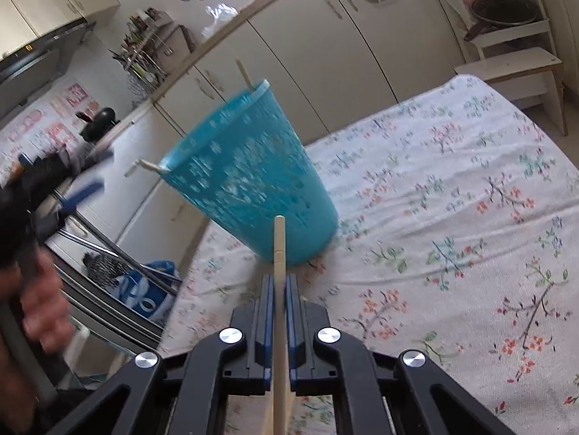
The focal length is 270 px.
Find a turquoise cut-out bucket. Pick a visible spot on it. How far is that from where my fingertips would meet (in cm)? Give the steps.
Where the fingertips would meet: at (282, 292), depth ≈ 12.9 cm
Turquoise cut-out bucket: at (242, 165), depth ≈ 20.3 cm
Forward = object depth - fingertip depth = 20.3 - 12.9 = 7.4 cm
Right of the fingertips ≈ -3.0 cm
Down from the fingertips ≈ -7.6 cm
Distance = √(forward² + right² + down²) = √(7.4² + (-3.0)² + (-7.6)²) = 11.0 cm
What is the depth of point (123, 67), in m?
1.600
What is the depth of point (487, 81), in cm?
52.0
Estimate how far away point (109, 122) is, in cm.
130.5
